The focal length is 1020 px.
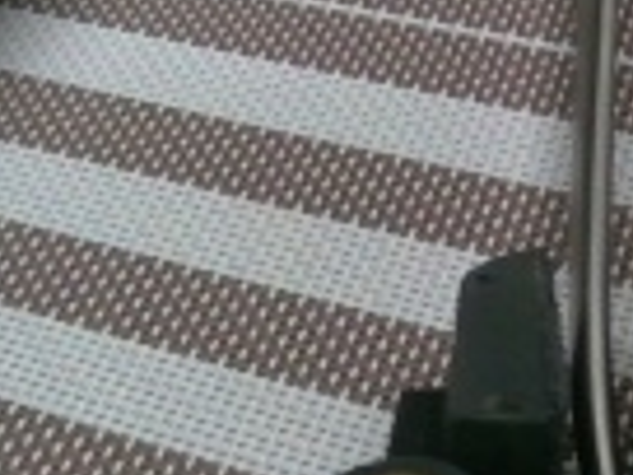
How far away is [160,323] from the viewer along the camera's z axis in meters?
0.129

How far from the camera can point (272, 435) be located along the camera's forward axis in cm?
11.7

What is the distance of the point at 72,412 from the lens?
4.94 inches

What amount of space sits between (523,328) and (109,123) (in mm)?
84

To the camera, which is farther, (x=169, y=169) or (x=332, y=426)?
(x=169, y=169)

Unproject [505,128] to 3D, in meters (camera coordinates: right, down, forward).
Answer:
(0.025, -0.015, 0.133)

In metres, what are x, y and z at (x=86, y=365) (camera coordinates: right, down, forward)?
(-0.027, 0.016, 0.128)

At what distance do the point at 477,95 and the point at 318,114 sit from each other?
0.071 feet

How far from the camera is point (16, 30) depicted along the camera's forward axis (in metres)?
0.163

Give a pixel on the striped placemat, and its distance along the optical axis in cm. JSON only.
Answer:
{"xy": [239, 188], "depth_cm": 13.8}

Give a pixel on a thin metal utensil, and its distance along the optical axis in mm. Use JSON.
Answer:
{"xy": [598, 188], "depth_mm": 121}

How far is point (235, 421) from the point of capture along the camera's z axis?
0.392 ft

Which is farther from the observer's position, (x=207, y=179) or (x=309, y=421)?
(x=207, y=179)

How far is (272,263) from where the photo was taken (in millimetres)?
130

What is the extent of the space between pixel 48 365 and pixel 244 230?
0.093 ft

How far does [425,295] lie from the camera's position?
0.122m

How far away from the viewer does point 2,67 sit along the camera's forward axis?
0.523 ft
